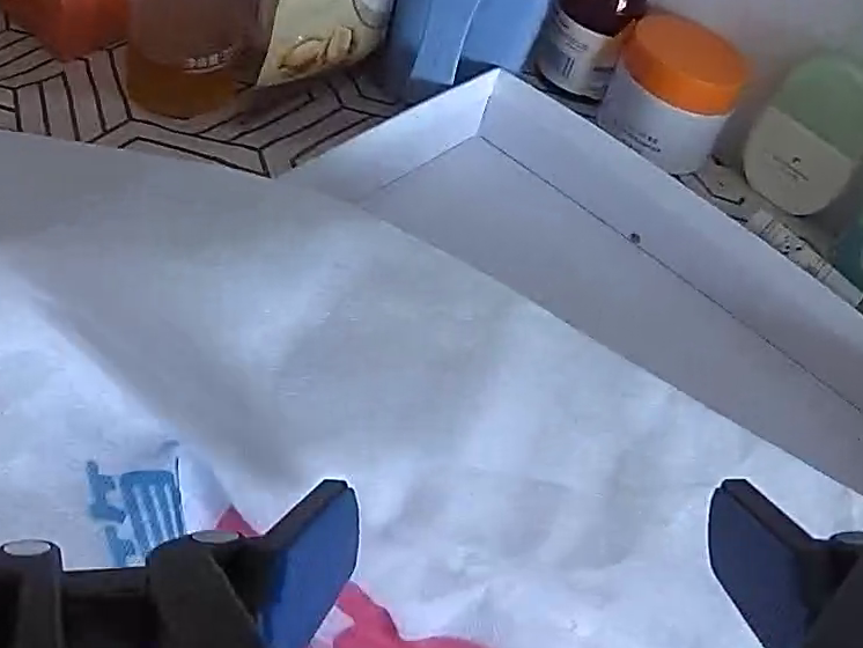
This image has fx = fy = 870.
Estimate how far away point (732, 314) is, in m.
0.38
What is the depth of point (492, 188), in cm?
39.8
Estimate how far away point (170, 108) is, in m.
0.36
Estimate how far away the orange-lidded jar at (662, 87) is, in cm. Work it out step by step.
Actual span ≈ 6.1 cm
Endpoints: (620, 65), (726, 120)
Span in pixels = √((726 - 620)² + (120 - 65)²) = 119 px
Distance from the camera = focal length · actual span / span in pixels = 870 · 6.1 / 119 = 44.6 cm
